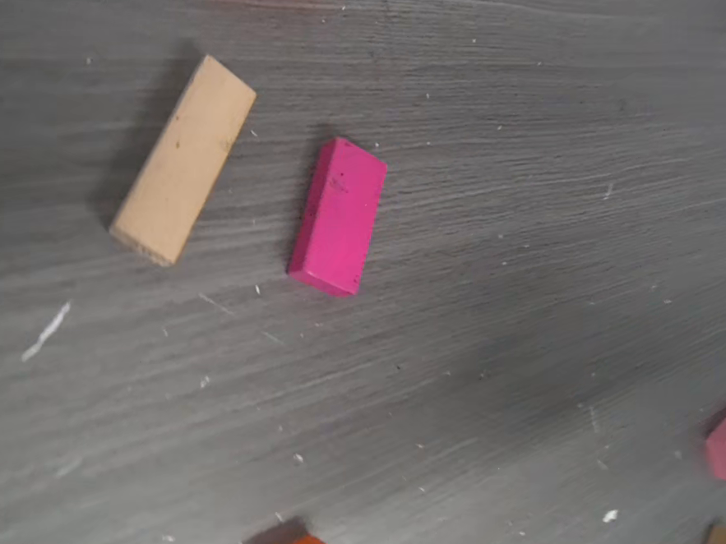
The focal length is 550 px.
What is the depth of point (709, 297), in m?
0.411
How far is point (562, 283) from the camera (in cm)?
33.0
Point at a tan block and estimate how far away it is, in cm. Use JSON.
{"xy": [165, 199], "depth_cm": 20.1}
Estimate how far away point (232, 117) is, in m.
0.216
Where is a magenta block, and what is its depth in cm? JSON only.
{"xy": [346, 182], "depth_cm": 24.0}
